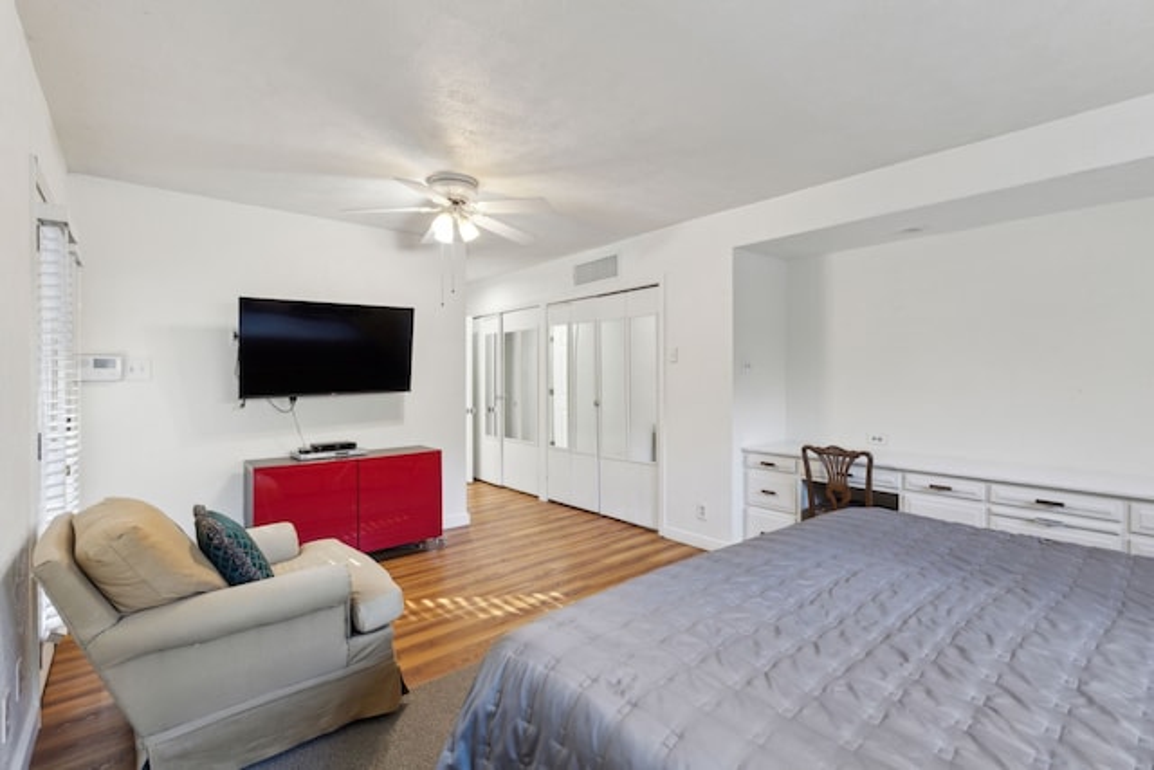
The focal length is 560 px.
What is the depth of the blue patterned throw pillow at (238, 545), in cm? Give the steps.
Edges: (196, 505), (255, 581)
True size ≈ 35.8 cm
Apparent size = √((255 − 196)² + (581 − 505)²) = 96 px
Distance = focal length × true size ÷ apparent size = 560 × 35.8 ÷ 96 = 208.8 cm
